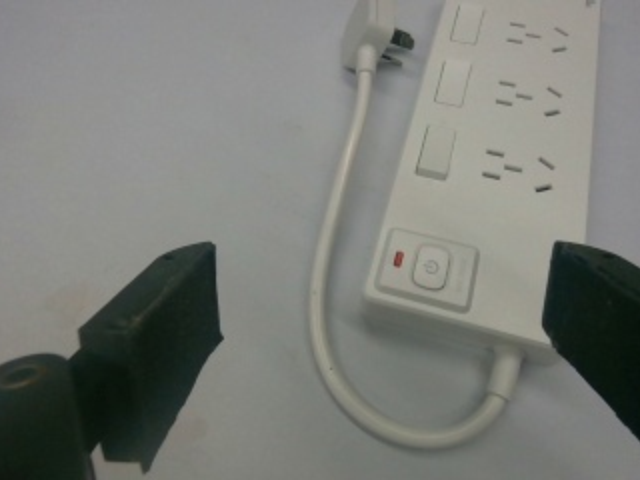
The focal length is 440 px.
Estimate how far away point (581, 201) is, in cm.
18.8
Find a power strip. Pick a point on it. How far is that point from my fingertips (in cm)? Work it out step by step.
Where the fingertips would meet: pixel (375, 264), depth: about 11.2 cm
Power strip: pixel (491, 191), depth: about 19.1 cm
Ahead = object depth - fingertip depth = 19.1 - 11.2 = 7.9 cm
Right of the fingertips: about 5.7 cm
Down from the fingertips: about -2.8 cm
Distance = sqrt(ahead^2 + right^2 + down^2) = sqrt(7.9^2 + 5.7^2 + (-2.8)^2) = 10.1 cm
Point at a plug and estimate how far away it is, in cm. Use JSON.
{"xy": [373, 35], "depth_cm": 22.9}
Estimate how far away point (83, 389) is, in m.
0.07
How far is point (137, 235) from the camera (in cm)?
21.6
